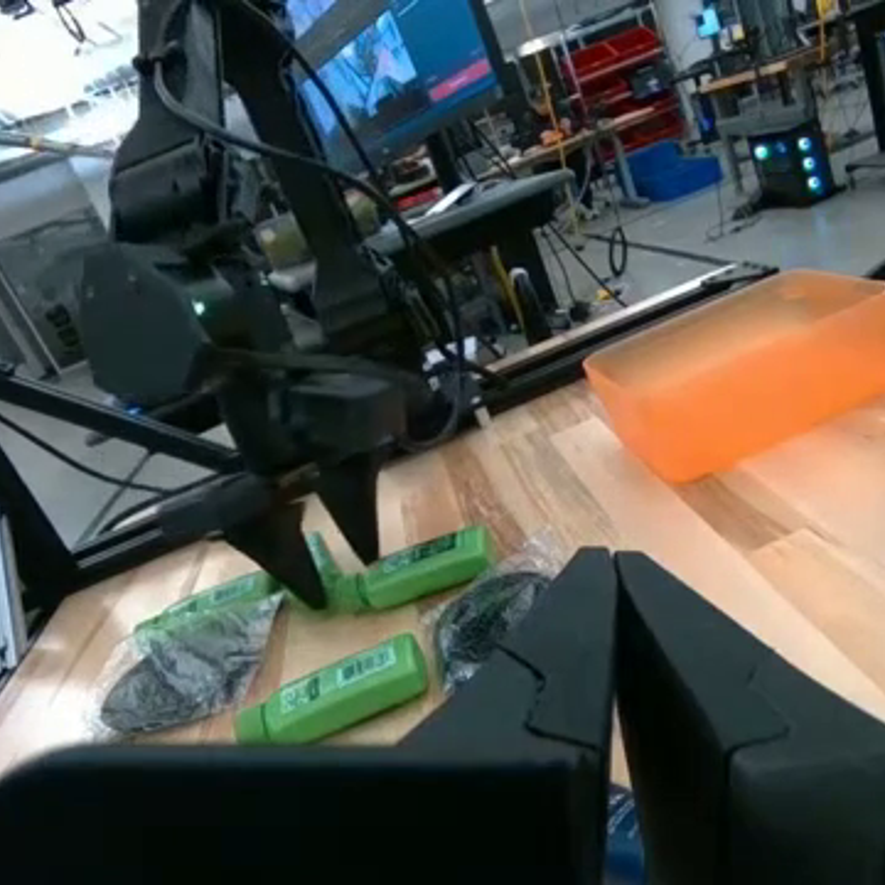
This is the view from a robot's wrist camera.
what's the forward distance to the orange bin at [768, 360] from the fingertips along the gripper's axis
In centimetres, please. Say it as you would aloud.
thirty-six centimetres
Need to know: does aligning with the orange bin require a leftward move of the jaws? (yes/no)
no
